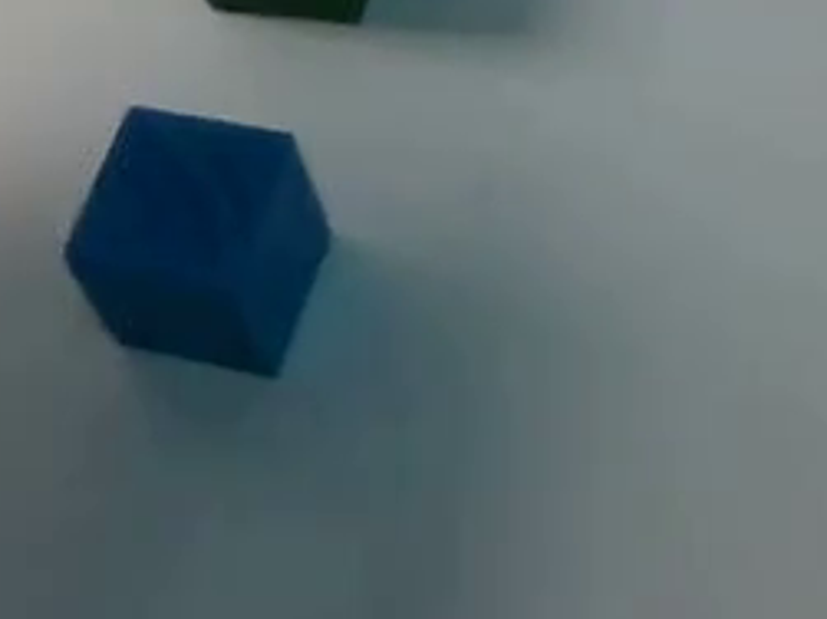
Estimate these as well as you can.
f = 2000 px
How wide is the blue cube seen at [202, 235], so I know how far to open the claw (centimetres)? roughly 6.6 centimetres
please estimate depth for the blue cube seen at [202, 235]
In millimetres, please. roughly 513 millimetres
